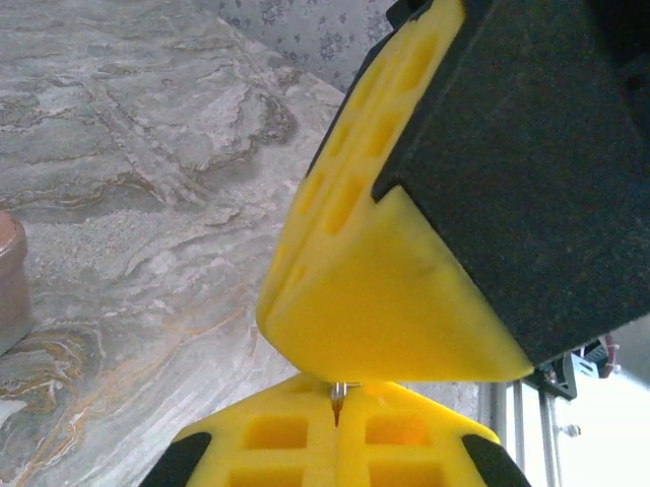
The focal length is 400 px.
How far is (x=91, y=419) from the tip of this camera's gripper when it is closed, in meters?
0.20

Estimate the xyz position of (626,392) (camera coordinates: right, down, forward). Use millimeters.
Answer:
(334, 167, 444)

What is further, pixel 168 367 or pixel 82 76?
pixel 82 76

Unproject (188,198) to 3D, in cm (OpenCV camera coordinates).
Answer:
(-12.7, -4.1, 35.8)

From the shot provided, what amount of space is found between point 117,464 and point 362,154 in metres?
0.23

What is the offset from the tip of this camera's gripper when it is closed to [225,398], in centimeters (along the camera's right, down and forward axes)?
(-6.9, 6.6, 16.7)

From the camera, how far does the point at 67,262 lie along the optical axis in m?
0.27

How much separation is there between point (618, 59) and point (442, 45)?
21 millimetres

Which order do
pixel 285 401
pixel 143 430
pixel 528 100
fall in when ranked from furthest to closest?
pixel 143 430, pixel 285 401, pixel 528 100

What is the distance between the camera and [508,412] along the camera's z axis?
353 millimetres

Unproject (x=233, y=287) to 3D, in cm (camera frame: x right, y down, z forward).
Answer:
(-7.7, 3.5, 31.7)

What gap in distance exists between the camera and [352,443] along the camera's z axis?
0.06m

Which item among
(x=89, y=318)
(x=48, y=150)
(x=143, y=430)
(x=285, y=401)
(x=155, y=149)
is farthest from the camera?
(x=155, y=149)

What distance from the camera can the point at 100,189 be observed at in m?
0.32

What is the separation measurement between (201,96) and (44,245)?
0.27 m

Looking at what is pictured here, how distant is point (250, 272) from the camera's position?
13.16 inches

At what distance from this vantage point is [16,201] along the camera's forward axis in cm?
28.7

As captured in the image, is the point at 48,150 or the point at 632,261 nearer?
the point at 632,261

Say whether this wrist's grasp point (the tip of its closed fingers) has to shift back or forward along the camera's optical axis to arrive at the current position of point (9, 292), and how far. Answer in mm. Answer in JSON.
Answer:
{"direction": "forward", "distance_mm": 105}

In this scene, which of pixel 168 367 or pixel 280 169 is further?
pixel 280 169

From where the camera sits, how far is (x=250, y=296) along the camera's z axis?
318 mm

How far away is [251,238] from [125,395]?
0.16 metres

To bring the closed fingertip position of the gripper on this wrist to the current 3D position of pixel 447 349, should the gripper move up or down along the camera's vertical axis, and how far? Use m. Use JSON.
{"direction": "up", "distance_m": 0.020}

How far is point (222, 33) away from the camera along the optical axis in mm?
599

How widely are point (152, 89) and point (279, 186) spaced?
0.596 feet

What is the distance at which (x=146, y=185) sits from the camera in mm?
347
